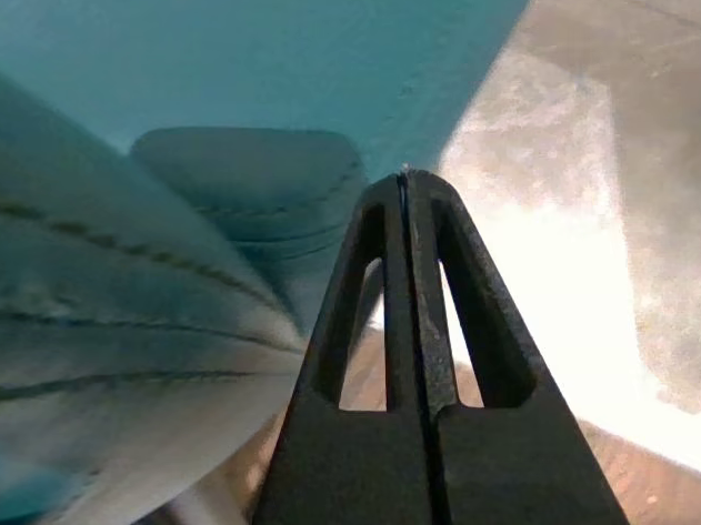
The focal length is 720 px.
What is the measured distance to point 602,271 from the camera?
804mm

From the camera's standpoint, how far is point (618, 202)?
839mm

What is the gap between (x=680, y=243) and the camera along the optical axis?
82.2cm

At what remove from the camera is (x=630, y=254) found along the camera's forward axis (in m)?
0.81

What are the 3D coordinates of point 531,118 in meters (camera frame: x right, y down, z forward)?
(0.221, -0.177, 0.867)

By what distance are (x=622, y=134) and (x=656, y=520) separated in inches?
17.38

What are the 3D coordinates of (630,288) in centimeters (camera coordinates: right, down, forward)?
(31.1, 2.8, 79.8)

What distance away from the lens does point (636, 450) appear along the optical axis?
0.74m

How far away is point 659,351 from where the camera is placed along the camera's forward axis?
2.538 ft

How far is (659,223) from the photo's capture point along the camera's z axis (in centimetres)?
83.1

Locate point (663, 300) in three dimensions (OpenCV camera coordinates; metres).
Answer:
(0.346, 0.041, 0.794)

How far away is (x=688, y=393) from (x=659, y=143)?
0.31 m

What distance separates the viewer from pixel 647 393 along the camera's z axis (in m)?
0.76

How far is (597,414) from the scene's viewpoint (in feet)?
2.46
